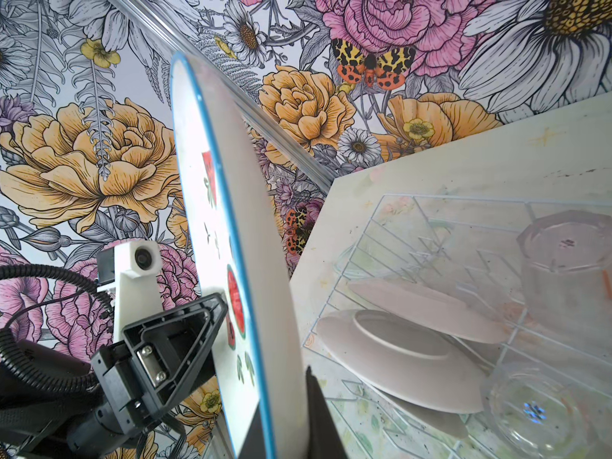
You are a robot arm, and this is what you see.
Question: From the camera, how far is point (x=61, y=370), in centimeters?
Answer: 19.9 cm from the camera.

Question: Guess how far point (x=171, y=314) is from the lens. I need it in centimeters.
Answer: It's about 18.3 cm away.

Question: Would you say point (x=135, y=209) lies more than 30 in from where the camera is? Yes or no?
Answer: No

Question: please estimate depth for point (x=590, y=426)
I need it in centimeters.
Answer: About 17.6 cm.

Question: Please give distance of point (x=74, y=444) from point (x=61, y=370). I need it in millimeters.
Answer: They're about 63 mm apart.

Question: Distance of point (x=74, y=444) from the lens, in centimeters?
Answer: That's 20.0 cm.

